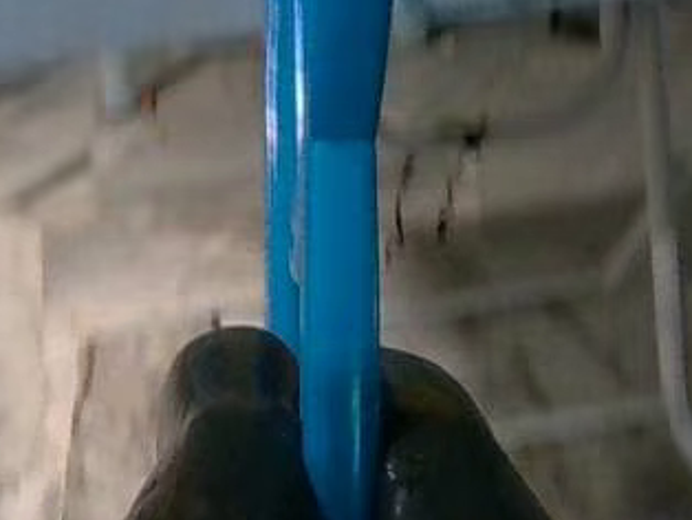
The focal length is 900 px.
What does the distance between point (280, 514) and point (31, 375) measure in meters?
1.245

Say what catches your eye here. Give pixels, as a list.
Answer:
- blue hanger bar (331, 131)

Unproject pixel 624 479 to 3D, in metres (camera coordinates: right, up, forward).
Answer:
(0.314, -0.250, 1.034)

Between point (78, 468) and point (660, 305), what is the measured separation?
696 mm

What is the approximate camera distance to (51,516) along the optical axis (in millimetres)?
1018

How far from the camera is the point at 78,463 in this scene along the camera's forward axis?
1.084m

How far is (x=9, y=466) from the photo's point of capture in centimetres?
108.4

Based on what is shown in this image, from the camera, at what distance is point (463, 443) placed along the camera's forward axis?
72mm

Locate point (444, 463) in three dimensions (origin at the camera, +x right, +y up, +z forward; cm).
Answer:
(0.7, -1.6, 6.9)

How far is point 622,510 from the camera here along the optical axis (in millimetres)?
999

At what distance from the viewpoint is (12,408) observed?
116.8cm

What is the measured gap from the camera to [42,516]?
101.9 centimetres

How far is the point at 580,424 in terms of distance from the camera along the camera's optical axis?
3.079 feet

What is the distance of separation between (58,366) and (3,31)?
99.7 cm

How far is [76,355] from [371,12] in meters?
1.246
